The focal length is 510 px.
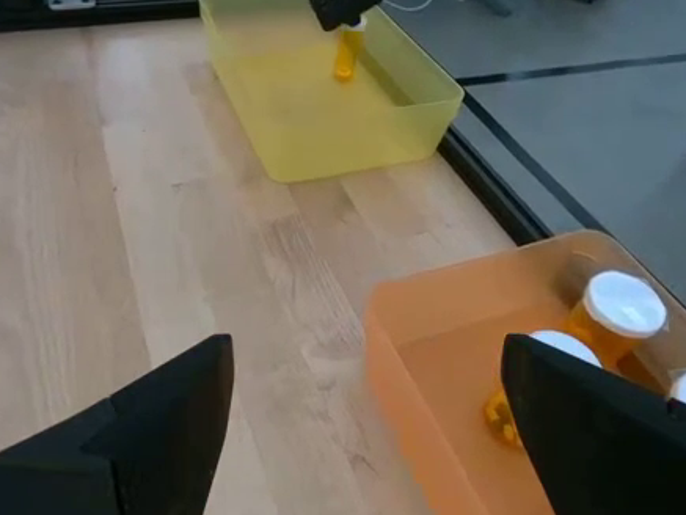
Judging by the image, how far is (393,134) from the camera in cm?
44.7

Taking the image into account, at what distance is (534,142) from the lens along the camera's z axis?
2.088 metres

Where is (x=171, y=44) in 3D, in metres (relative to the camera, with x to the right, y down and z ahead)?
(-0.199, -0.246, 0.582)

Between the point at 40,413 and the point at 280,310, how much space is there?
6.25 inches

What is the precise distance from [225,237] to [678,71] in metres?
3.083

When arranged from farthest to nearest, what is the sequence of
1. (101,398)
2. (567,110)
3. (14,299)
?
(567,110)
(14,299)
(101,398)

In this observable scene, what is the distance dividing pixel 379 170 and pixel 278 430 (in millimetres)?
264

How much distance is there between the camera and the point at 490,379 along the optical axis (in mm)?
338

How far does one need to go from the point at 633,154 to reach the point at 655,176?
14.1 centimetres

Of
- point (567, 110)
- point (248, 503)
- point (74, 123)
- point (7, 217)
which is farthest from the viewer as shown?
point (567, 110)

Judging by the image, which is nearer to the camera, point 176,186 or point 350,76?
point 176,186

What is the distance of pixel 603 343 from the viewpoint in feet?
1.028

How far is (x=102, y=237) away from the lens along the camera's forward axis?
37.5 cm

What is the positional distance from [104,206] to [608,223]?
1.765 meters

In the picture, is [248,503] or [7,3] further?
[7,3]

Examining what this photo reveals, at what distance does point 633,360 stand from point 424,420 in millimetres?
177

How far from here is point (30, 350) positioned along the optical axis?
0.307 meters

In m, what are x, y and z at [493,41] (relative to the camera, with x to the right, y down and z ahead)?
(0.777, -1.117, 2.688)

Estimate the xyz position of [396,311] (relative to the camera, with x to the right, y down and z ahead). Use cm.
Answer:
(3.2, 3.3, 31.4)

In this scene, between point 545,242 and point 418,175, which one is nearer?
point 545,242

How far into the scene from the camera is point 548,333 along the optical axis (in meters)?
0.285

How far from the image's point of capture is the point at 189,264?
1.215ft

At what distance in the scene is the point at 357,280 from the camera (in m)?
0.382
